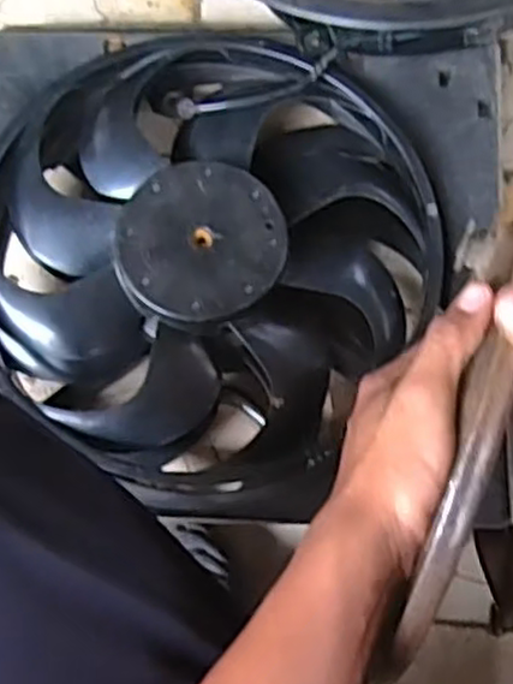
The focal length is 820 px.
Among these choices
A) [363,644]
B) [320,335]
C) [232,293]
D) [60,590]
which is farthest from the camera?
[320,335]

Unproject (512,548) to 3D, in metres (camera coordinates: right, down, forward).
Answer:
(0.191, 0.154, 0.606)

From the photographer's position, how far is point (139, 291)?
0.64 meters

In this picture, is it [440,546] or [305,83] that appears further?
[305,83]

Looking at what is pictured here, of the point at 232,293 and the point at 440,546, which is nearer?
the point at 440,546

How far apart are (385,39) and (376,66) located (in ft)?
0.14

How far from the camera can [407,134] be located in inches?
27.39

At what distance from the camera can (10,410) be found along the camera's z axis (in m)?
0.34

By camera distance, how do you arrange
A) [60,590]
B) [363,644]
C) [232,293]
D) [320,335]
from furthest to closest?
[320,335] → [232,293] → [363,644] → [60,590]

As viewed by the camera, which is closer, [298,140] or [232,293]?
[232,293]

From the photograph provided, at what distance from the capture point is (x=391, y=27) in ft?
2.17

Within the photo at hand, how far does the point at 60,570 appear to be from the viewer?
1.051ft

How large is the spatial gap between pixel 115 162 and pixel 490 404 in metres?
0.44

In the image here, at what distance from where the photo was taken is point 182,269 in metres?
0.64

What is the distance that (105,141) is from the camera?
68.5 cm

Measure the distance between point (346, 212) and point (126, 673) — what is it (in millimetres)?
493

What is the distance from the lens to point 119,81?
706 millimetres

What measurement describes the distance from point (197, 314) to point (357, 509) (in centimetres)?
29.8

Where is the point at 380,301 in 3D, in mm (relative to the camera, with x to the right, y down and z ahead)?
(101, -33, 668)

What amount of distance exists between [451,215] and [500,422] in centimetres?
36.3

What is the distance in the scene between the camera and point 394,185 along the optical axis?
2.254ft

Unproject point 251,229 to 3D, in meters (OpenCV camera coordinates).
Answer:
(-0.004, -0.088, 0.647)
